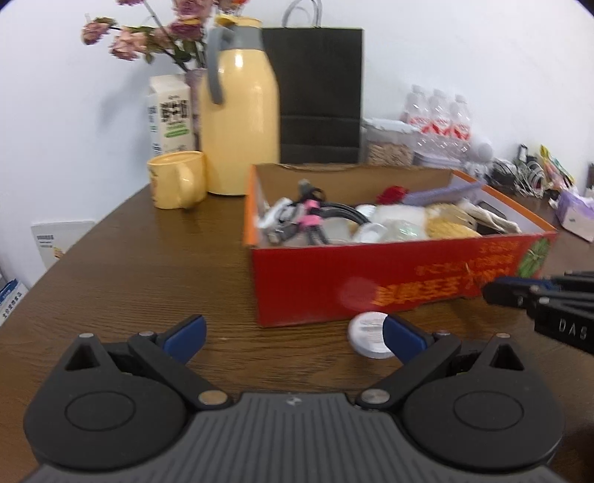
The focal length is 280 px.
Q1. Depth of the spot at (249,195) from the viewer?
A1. 24.5 centimetres

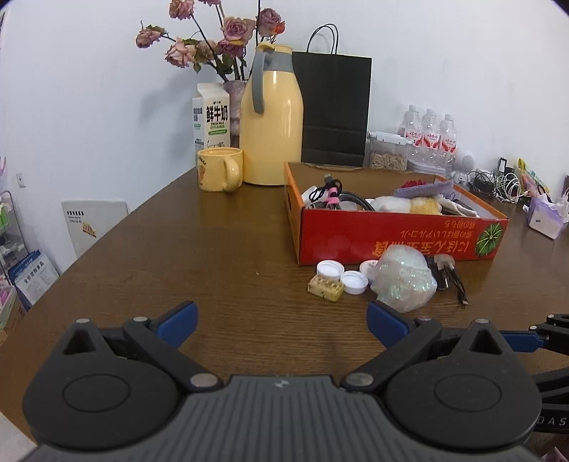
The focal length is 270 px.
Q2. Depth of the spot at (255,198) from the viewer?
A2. 50.0 centimetres

